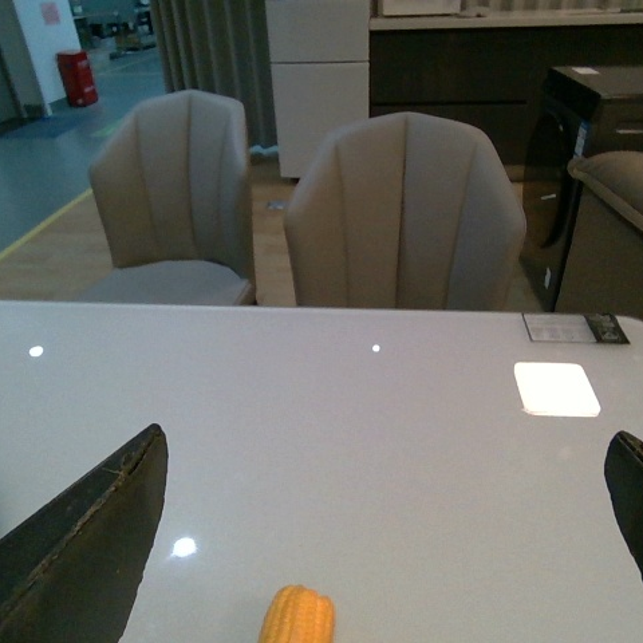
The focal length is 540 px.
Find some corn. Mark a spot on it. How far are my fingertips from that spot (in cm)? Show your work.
Where the fingertips would meet: pixel (383, 447), depth ≈ 10.0 cm
Corn: pixel (302, 615), depth ≈ 36.4 cm
Ahead = object depth - fingertip depth = 36.4 - 10.0 = 26.4 cm
Right of the fingertips ≈ -3.5 cm
Down from the fingertips ≈ 17.5 cm
Total distance = √(ahead² + right² + down²) = √(26.4² + (-3.5)² + 17.5²) = 31.9 cm
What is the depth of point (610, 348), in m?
0.74
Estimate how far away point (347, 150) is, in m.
0.99
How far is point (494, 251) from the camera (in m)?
0.97
